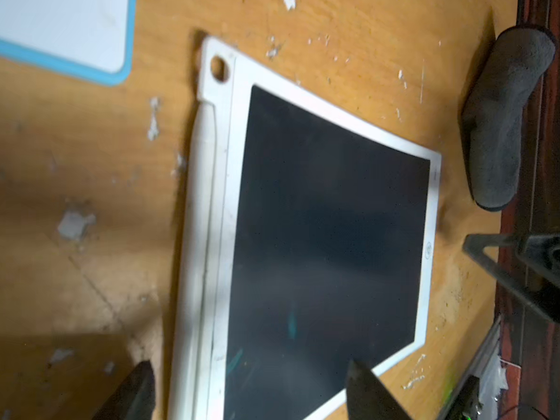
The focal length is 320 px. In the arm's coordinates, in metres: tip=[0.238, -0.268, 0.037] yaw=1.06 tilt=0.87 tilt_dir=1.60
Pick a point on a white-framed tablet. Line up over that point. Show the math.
White-framed tablet: at (319, 251)
Spot straight below the gripper: (196, 344)
Error right in the picture ≈ 0.074 m
Error up in the picture ≈ 0.019 m
Picture right, in the arm's axes = (cos(yaw), sin(yaw)) = (cos(1.06), sin(1.06)) = (0.489, 0.872)
Picture up, in the arm's axes = (-sin(yaw), cos(yaw)) = (-0.872, 0.489)
Move = error right × picture right + error up × picture up = 0.074 × (0.489, 0.872) + 0.019 × (-0.872, 0.489) = (0.020, 0.074) m
Target = tip + move = (0.238, -0.268) + (0.020, 0.074) = (0.258, -0.194) m
Length of the move = √(0.020² + 0.074²) = 0.077 m
Lined up before the move (within 0.02 m)? 0.077 ≥ 0.02, so no
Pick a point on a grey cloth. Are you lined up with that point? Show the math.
Grey cloth: at (501, 124)
Spot straight below the gripper: (196, 344)
Error right in the picture ≈ 0.341 m
Error up in the picture ≈ 0.101 m
Picture right, in the arm's axes = (cos(yaw), sin(yaw)) = (cos(1.06), sin(1.06)) = (0.489, 0.872)
Picture up, in the arm's axes = (-sin(yaw), cos(yaw)) = (-0.872, 0.489)
Move = error right × picture right + error up × picture up = 0.341 × (0.489, 0.872) + 0.101 × (-0.872, 0.489) = (0.079, 0.347) m
Target = tip + move = (0.238, -0.268) + (0.079, 0.347) = (0.317, 0.079) m
Length of the move = √(0.079² + 0.347²) = 0.356 m
Lined up (within 0.02 m)? 0.356 ≥ 0.02, so no
